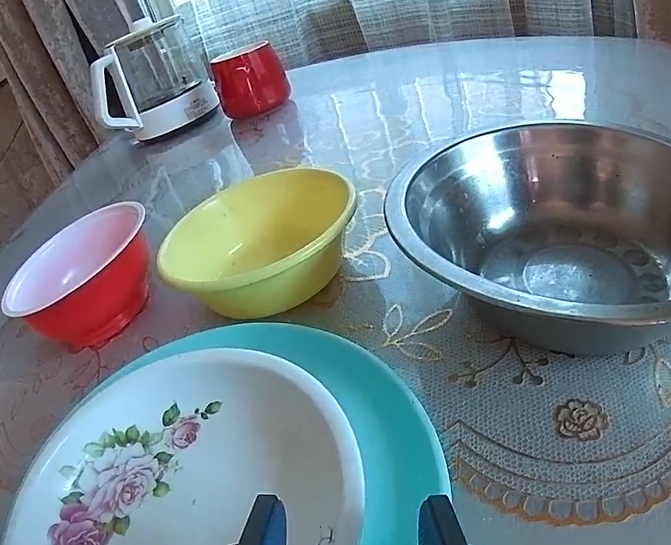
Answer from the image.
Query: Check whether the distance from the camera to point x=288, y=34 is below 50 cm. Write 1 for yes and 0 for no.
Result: 0
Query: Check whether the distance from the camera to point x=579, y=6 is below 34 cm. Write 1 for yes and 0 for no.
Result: 0
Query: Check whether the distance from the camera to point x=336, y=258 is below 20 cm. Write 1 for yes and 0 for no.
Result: 0
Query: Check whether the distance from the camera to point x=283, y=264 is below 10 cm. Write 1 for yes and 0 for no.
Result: 0
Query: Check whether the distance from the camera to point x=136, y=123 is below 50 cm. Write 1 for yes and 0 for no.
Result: 0
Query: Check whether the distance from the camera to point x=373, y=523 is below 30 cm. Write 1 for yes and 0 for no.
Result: 1
